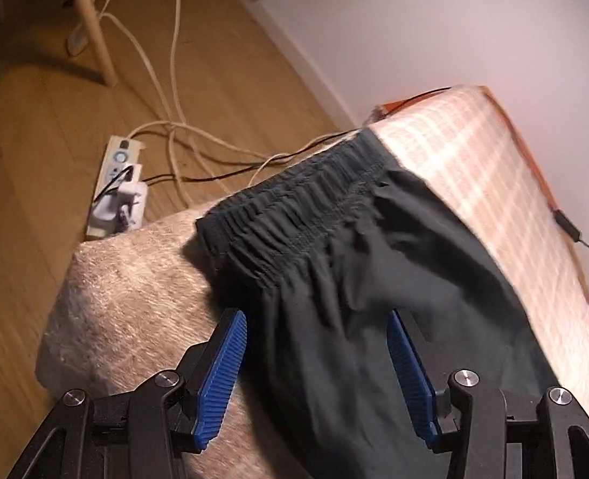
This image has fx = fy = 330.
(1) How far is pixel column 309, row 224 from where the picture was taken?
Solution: Roughly 5.7 inches
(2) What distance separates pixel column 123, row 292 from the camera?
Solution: Roughly 4.8 inches
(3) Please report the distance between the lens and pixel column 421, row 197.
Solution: Roughly 6.7 inches
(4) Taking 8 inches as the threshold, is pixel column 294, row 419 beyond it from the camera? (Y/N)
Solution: N
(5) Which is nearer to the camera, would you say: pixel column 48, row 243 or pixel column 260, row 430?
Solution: Pixel column 260, row 430
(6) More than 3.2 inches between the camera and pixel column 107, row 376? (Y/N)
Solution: Y
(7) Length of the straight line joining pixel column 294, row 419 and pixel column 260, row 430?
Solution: Roughly 0.7 inches
